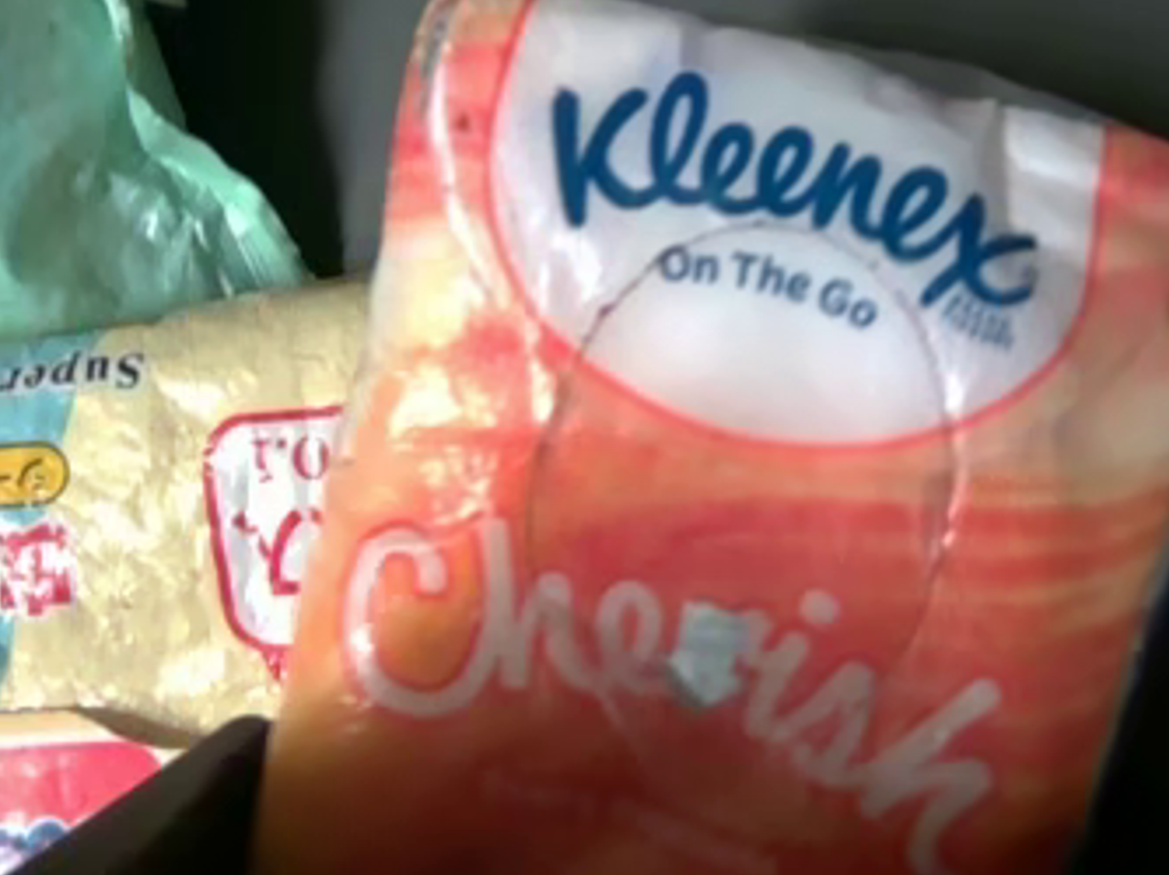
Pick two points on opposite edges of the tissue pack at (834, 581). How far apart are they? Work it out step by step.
Real size ≈ 5.0 cm
Opposite edges: (333, 482), (1143, 643)
Apparent size = √((1143 − 333)² + (643 − 482)²) = 826 px
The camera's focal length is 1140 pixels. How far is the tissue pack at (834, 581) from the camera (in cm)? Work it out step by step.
Distance = focal length × real size ÷ apparent size = 1140 × 5.0 ÷ 826 = 6.9 cm
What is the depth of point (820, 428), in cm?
6.4
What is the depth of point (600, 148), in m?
0.065
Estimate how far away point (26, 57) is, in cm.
10.7
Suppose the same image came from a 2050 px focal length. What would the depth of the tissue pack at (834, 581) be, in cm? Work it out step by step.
Distance = focal length × real size ÷ apparent size = 2050 × 5.0 ÷ 826 = 12.4 cm
